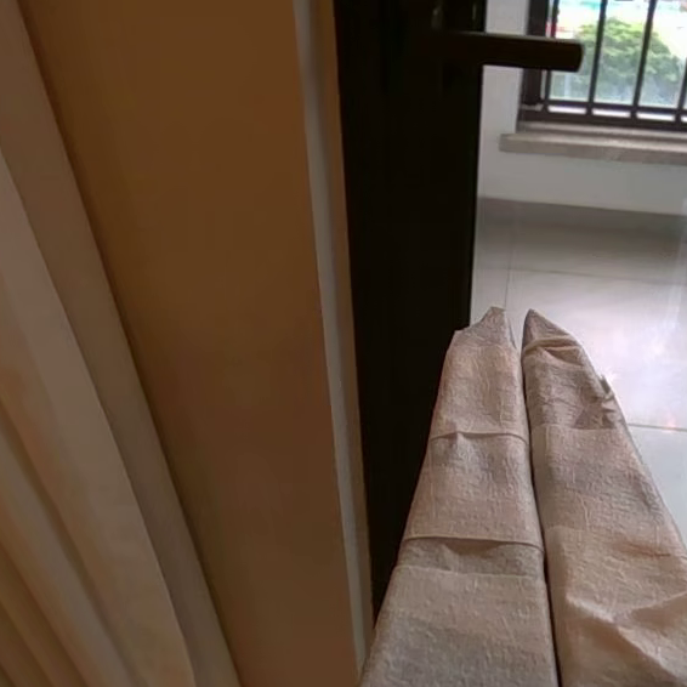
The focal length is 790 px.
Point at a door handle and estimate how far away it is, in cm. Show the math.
Pixel: (466, 46)
Opposite edges: (439, 46), (582, 56)
Size in the image = √((582 - 439)² + (56 - 46)²) = 143 px
Real size ≈ 9.1 cm
Depth = focal length × real size / size in the image = 790 × 9.1 / 143 = 50.3 cm
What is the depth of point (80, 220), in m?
0.561
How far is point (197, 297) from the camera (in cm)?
63.2
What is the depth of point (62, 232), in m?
0.546
